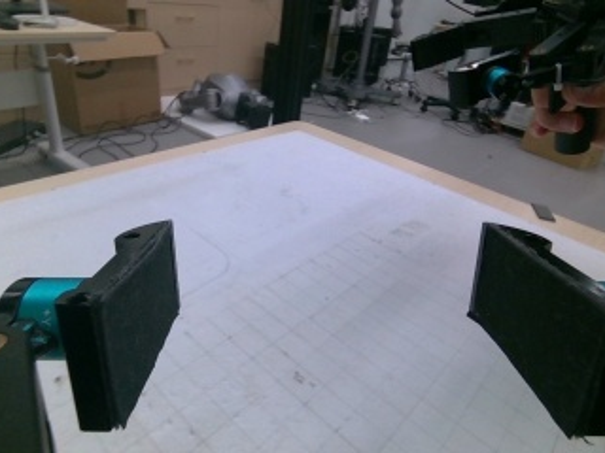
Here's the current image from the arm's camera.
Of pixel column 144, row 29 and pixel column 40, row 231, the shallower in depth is pixel column 40, row 231.
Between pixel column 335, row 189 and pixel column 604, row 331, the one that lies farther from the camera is pixel column 335, row 189.
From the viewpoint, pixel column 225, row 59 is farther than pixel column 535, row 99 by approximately 291.8 centimetres.
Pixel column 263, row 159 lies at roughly 56.9 centimetres from the camera.
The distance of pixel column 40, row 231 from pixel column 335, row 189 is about 32.2 centimetres.
